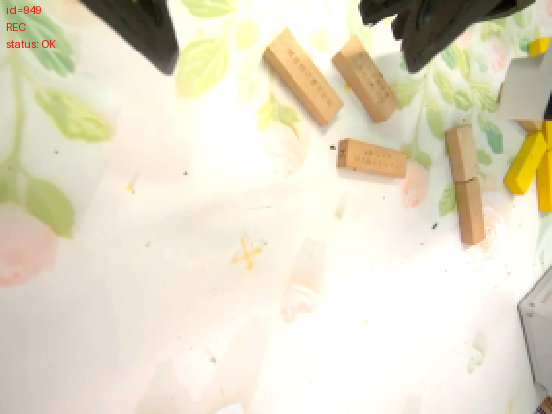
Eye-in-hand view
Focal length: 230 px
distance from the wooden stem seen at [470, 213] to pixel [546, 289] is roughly 22.4 cm
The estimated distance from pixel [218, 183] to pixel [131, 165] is 6.0 cm.
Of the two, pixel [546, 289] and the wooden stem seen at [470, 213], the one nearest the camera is the wooden stem seen at [470, 213].
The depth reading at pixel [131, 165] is 17.1 cm.
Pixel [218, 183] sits 18.9 cm from the camera.
